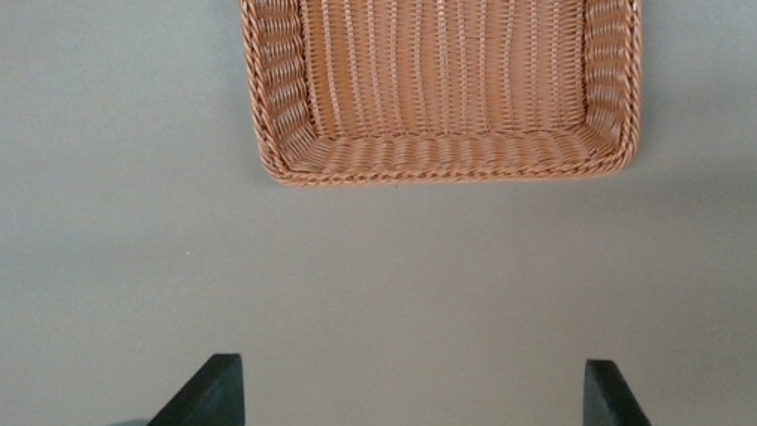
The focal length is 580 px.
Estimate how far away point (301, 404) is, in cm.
64.9
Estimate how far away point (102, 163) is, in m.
0.598
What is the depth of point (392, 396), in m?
0.644
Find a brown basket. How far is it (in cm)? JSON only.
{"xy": [442, 38], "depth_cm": 55.6}
